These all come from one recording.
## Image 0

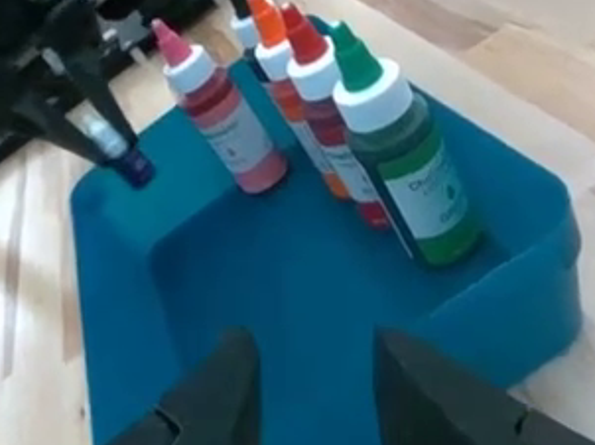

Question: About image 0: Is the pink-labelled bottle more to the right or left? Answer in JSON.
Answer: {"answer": "left"}

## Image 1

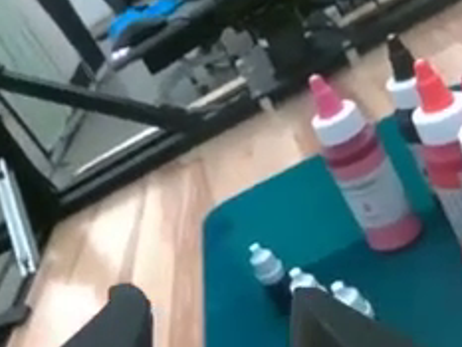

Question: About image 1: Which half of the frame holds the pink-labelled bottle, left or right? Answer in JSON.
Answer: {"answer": "right"}

